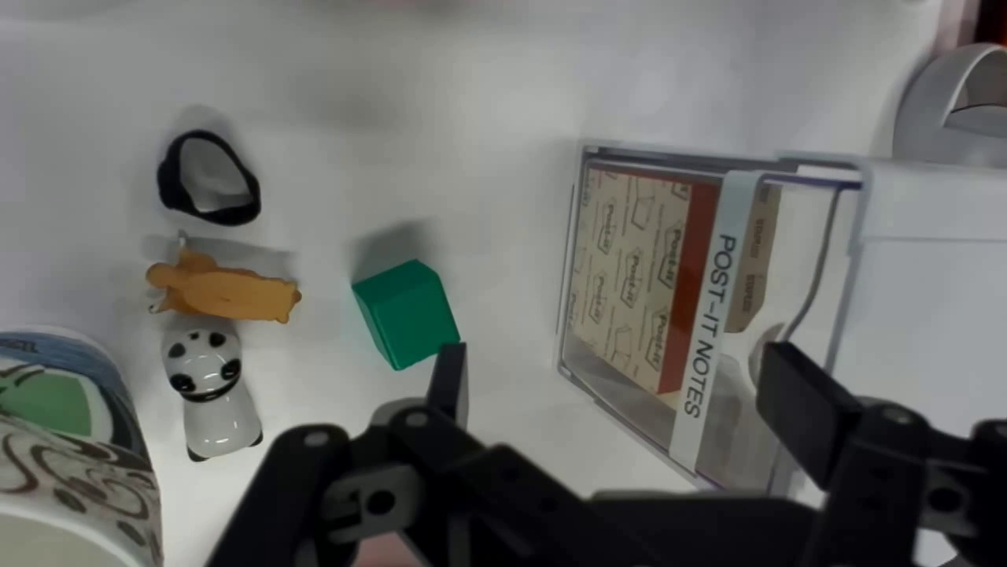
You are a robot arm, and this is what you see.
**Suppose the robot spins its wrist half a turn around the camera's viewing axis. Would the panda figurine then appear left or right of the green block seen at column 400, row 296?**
Right.

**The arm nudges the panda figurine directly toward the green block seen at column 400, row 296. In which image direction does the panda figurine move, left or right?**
Right.

